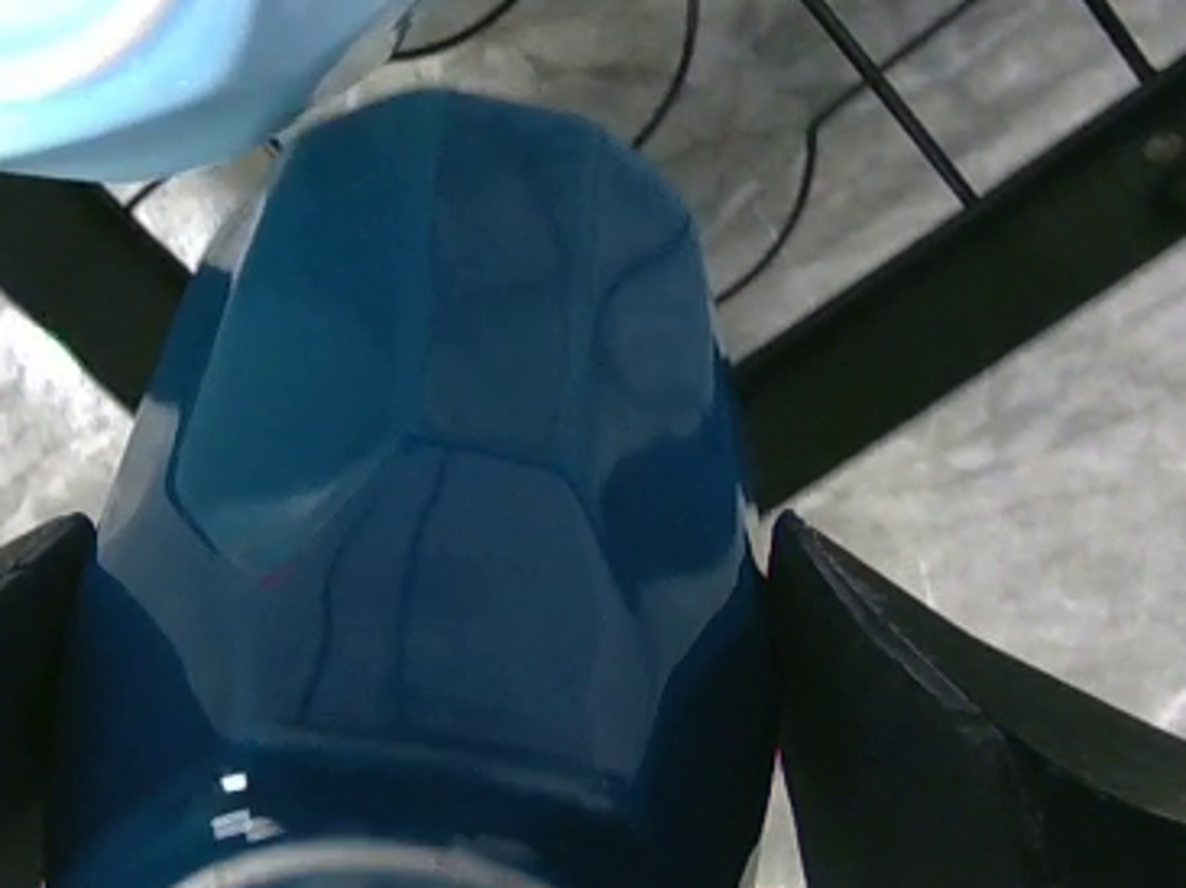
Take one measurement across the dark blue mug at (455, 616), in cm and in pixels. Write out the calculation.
True span ≈ 6.8 cm
Edges: (85, 567), (769, 659)
Span in the image = √((769 - 85)² + (659 - 567)²) = 690 px
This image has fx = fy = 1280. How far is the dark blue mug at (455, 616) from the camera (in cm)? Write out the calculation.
Distance = focal length × true span / span in the image = 1280 × 6.8 / 690 = 12.6 cm
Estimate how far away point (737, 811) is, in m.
0.12
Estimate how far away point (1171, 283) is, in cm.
26.3
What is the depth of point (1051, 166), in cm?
22.6
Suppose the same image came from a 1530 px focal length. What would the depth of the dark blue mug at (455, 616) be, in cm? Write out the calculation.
Distance = focal length × true span / span in the image = 1530 × 6.8 / 690 = 15.1 cm
